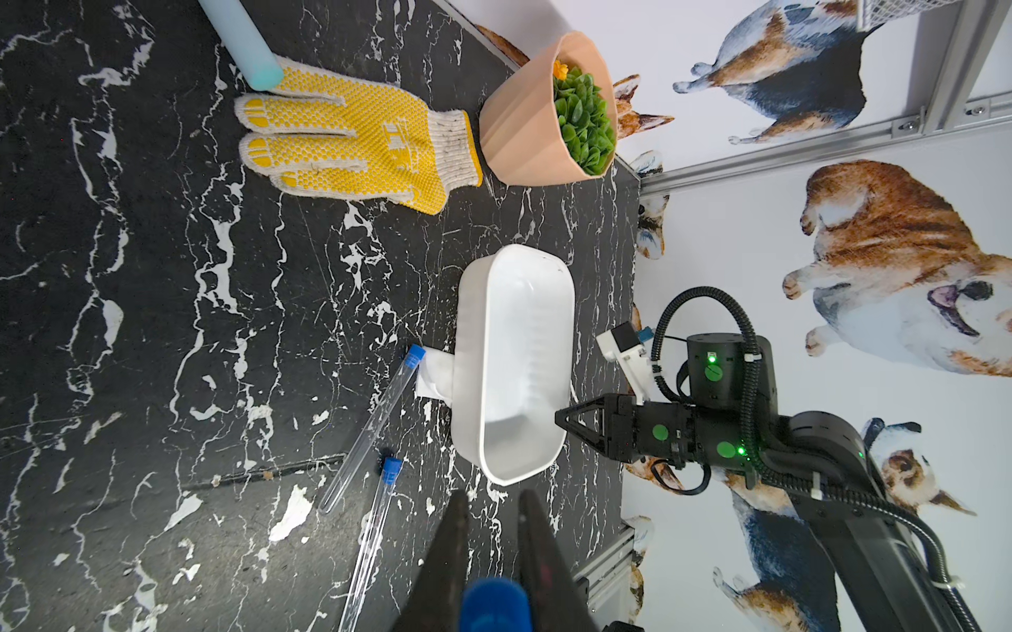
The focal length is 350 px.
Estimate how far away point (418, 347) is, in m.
0.36
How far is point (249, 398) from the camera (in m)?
0.27
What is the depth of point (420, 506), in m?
0.38
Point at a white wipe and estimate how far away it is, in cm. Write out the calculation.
Position in the image: (436, 378)
Edge pixels: (433, 398), (441, 351)
Size in pixels = √((441 - 433)² + (398 - 351)²) = 48 px
Actual size ≈ 4.9 cm
Distance = focal length × actual size / size in pixels = 350 × 4.9 / 48 = 35.7 cm
